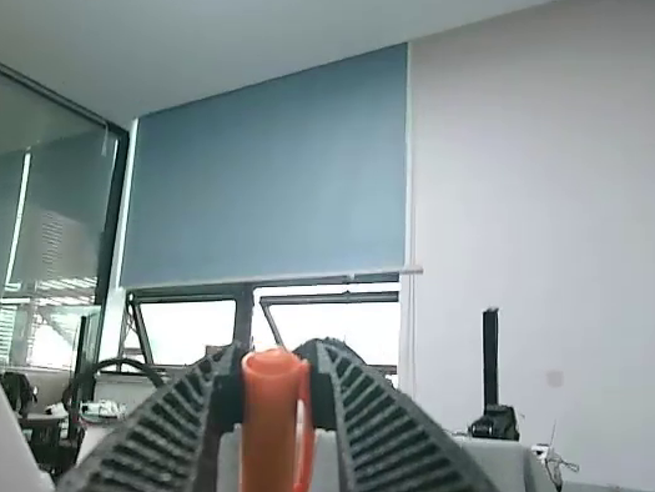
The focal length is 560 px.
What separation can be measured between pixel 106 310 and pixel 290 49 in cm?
180.0

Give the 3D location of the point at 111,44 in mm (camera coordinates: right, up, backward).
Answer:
(-1033, 964, -2746)

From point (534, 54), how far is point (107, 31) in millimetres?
1891

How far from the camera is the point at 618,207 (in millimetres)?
1857

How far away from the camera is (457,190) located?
2.186 m

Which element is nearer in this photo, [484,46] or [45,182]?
[484,46]

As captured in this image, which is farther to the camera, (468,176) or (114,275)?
(114,275)

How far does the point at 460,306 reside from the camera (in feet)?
6.766

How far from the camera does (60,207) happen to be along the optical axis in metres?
3.202

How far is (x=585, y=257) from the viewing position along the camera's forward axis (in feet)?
6.153

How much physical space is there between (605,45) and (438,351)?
1.232 metres

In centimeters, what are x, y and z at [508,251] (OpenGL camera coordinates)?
(65.0, -2.0, -201.9)

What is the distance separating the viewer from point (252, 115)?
2932 mm

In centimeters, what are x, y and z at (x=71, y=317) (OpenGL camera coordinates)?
(-142.7, -40.1, -315.0)

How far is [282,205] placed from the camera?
2.650 metres

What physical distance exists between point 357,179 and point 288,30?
728mm

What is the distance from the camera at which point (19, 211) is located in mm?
3041

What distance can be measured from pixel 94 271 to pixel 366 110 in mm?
1865

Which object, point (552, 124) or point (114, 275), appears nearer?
point (552, 124)

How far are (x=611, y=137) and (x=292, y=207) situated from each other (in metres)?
1.338

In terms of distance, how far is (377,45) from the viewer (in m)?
2.568
